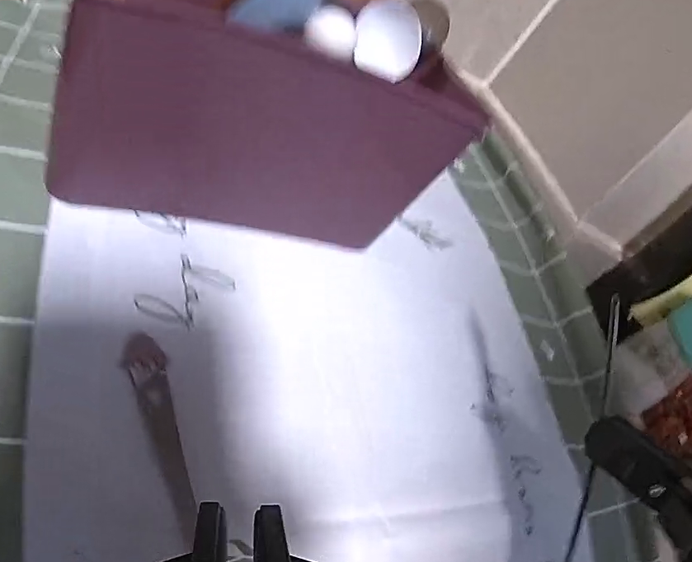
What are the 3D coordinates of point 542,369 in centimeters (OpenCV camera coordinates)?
(13.7, 5.4, 32.9)

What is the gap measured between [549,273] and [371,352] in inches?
8.58

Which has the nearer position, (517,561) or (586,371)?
(517,561)

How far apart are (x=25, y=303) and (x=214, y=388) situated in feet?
0.265

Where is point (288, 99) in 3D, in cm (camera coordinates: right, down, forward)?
(-1.9, -7.2, 19.0)

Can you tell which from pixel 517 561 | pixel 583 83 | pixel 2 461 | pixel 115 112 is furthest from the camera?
pixel 583 83

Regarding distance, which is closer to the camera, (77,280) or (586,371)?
(77,280)

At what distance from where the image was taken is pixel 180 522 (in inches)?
5.75

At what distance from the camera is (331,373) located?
8.76 inches

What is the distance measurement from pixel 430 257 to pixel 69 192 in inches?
8.56

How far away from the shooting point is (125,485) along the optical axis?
0.472 feet

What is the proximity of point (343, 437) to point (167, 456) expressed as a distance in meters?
0.076

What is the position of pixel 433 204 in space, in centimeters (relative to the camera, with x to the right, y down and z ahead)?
(6.6, -5.8, 37.6)

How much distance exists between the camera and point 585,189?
396 millimetres

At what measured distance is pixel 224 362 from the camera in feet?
0.643

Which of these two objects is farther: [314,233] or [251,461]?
[314,233]

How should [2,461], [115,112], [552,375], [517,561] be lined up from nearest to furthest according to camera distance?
[2,461] → [115,112] → [517,561] → [552,375]

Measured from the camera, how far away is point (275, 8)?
159 millimetres

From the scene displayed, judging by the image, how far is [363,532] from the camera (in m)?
0.181

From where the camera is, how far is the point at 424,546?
0.630ft

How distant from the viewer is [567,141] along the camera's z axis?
0.417 metres

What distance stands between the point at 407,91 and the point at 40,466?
7.70 inches

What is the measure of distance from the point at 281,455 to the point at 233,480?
23 mm
